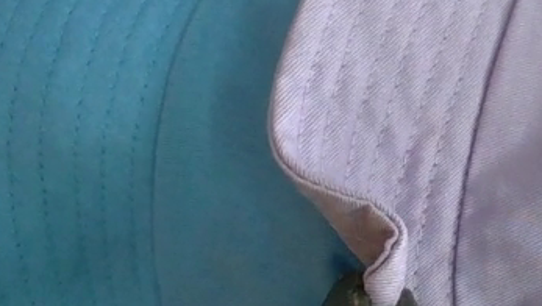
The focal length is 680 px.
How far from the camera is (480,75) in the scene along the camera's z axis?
0.15 meters

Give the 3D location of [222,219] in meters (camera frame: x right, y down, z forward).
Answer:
(-0.011, 0.016, 0.166)

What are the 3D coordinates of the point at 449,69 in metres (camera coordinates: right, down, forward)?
(0.042, -0.020, 0.156)

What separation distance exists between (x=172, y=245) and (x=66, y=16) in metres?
0.06

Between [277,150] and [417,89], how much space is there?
36mm

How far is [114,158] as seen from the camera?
0.565 ft

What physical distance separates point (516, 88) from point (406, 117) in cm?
2.7

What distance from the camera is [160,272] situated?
6.86 inches

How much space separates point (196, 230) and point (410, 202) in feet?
0.17

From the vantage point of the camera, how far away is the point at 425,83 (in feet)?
0.51

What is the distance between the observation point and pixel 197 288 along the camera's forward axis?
169 mm

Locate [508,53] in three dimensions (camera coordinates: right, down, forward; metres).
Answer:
(0.056, -0.024, 0.155)

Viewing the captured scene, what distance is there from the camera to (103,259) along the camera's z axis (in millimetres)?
175

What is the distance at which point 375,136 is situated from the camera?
0.499ft

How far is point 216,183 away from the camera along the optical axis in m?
0.17

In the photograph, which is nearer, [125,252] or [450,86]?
[450,86]

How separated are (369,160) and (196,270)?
5.2cm

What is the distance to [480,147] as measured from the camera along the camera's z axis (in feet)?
0.50
